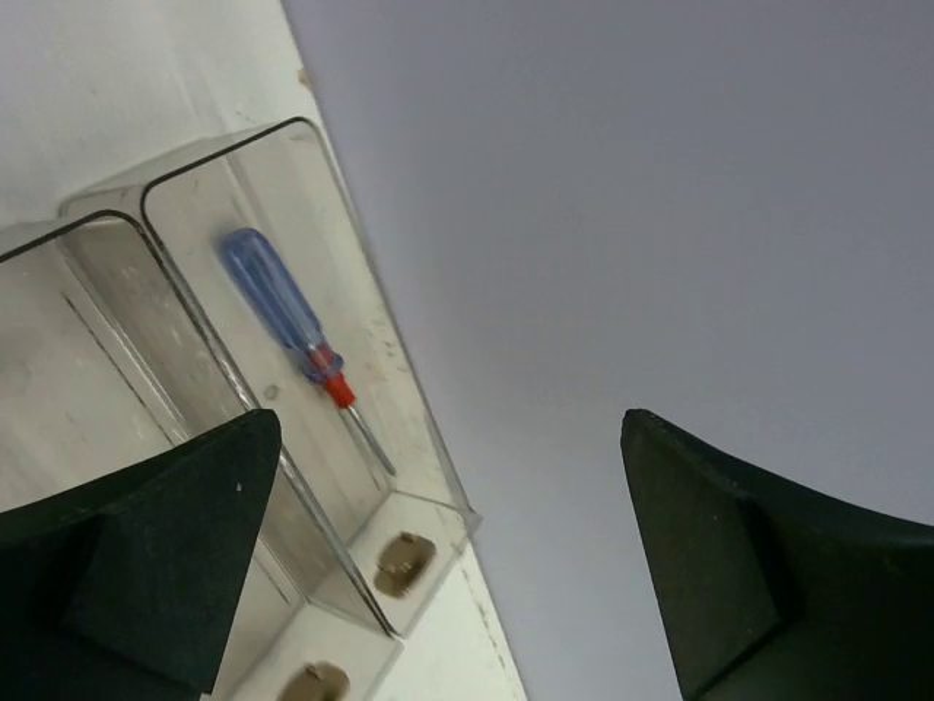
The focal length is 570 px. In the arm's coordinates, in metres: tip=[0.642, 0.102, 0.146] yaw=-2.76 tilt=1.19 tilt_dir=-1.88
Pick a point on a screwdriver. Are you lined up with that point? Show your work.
Screwdriver: at (251, 259)
Spot straight below the gripper: (148, 384)
Error right in the image ≈ 0.037 m
Error up in the image ≈ 0.051 m
Image right, in the arm's axes = (cos(yaw), sin(yaw)) = (cos(-2.76), sin(-2.76)) = (-0.928, -0.372)
Image up, in the arm's axes = (-sin(yaw), cos(yaw)) = (0.372, -0.928)
Move = error right · image right + error up · image up = 0.037 · (-0.928, -0.372) + 0.051 · (0.372, -0.928) = (-0.015, -0.061) m
Goal = tip + move = (0.642, 0.102) + (-0.015, -0.061) = (0.627, 0.041) m
Length of the move = √((-0.015)² + (-0.061)²) = 0.063 m
Lined up (within 0.02 m)? 0.063 ≥ 0.02, so no
